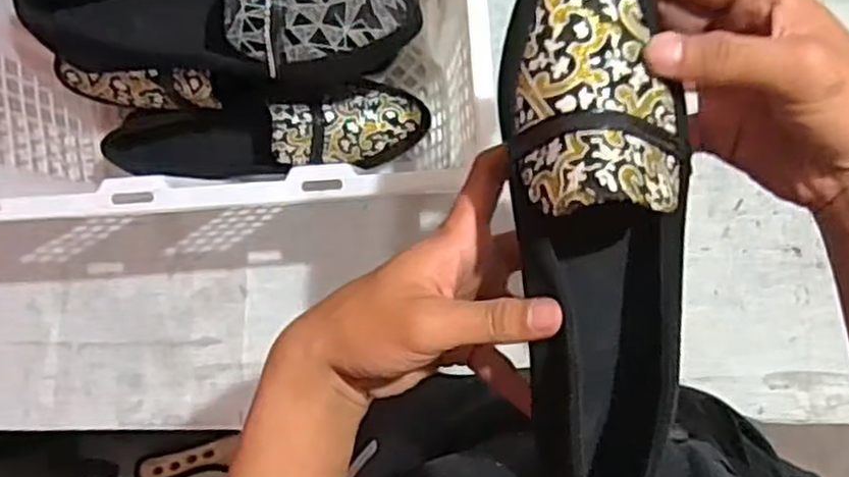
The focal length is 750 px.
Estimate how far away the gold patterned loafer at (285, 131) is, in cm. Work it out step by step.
Endpoints: (104, 158), (431, 119)
Real span ~ 26.5 cm
Span in the image = sqrt((431 - 104)**2 + (158 - 119)**2) = 329 px
Distance from the camera = focal length * real span / span in the image = 750 * 26.5 / 329 = 60.4 cm
